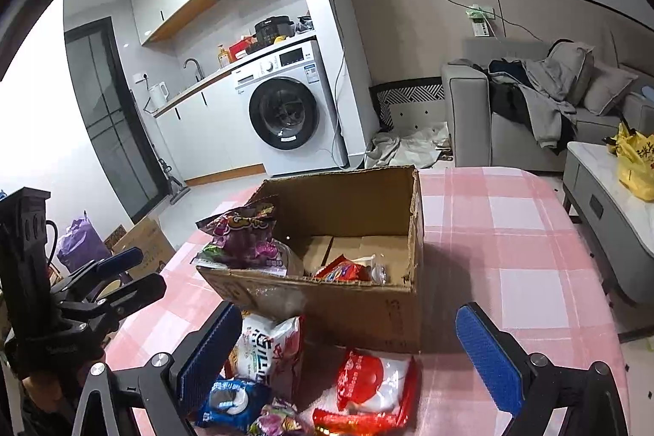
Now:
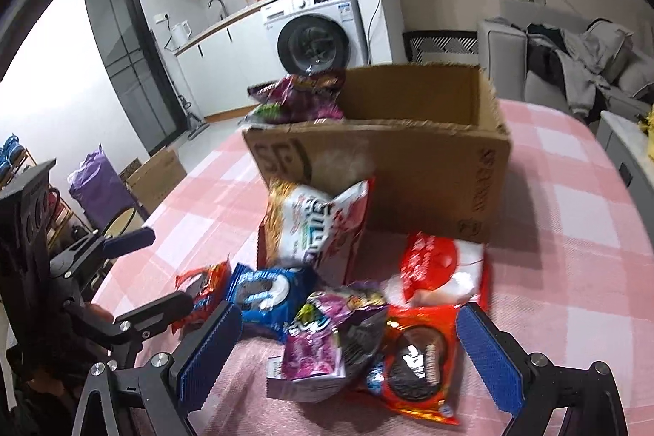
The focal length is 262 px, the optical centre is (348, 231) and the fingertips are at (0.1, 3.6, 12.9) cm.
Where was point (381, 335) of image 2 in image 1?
out of view
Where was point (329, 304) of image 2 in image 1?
[268, 425]
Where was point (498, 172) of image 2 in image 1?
[407, 311]
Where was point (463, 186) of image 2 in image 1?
[380, 320]
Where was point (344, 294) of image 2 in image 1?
[282, 415]
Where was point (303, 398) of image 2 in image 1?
out of view
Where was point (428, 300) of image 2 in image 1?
[358, 409]
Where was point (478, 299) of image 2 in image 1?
[400, 410]
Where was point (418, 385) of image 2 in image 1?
out of view
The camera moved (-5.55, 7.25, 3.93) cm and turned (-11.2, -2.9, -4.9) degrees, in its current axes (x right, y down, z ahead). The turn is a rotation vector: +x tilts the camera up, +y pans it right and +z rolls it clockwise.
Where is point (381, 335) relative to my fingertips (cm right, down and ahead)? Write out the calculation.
In image 1: out of view, so can't triangulate
Depth ≈ 15.2 cm
Right of the camera ≈ 2.0 cm
Down from the camera ≈ 6.4 cm
Offset = (right, down, depth) - fingertips = (2.0, 6.4, 15.2) - (0.1, 3.6, 12.9) = (1.9, 2.8, 2.3) cm
Would closing now pinch that exact spot? no
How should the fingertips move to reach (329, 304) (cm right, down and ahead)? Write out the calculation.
In image 1: (268, 425)
Lens distortion: too large to triangulate
Depth ≈ 15.2 cm
Right of the camera = (x - centre x) · depth / focal length = (329 - 348) · 15.2 / 262 = -1.1 cm
Down from the camera = (y - centre y) · depth / focal length = (304 - 231) · 15.2 / 262 = 4.2 cm
Offset = (right, down, depth) - fingertips = (-1.1, 4.2, 15.2) - (0.1, 3.6, 12.9) = (-1.2, 0.6, 2.3) cm
Would closing now pinch that exact spot? no
